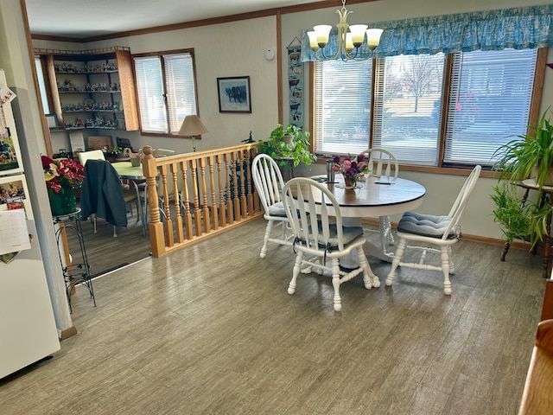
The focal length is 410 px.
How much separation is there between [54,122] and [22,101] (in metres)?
4.98

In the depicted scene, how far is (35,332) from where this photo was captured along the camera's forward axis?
7.25ft

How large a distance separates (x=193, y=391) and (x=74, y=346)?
891 millimetres

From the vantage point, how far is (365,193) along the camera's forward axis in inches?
122

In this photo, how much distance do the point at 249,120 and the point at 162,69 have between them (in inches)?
70.6

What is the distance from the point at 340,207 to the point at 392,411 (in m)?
1.28

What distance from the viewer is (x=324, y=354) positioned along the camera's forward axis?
234 centimetres

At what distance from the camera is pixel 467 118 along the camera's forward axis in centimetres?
400

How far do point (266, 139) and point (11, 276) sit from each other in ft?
12.4

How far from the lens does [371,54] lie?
4281 mm

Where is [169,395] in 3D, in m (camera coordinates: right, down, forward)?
(-0.53, 0.94, 2.04)

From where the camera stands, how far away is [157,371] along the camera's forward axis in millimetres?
2221

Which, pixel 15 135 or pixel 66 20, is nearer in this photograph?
pixel 15 135

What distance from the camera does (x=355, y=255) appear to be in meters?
3.42

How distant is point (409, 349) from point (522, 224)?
5.77ft

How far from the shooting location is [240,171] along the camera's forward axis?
4.69 meters

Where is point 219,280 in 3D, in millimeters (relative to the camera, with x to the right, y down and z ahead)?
(-465, 591, 3301)

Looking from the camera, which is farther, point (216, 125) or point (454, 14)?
point (216, 125)

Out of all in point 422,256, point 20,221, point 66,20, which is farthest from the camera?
point 66,20

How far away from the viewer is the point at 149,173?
362cm

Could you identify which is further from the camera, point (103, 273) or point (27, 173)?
point (103, 273)

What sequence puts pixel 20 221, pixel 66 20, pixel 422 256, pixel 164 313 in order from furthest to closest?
pixel 66 20, pixel 422 256, pixel 164 313, pixel 20 221

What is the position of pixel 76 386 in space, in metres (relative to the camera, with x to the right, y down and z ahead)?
(-1.03, 0.93, 2.11)
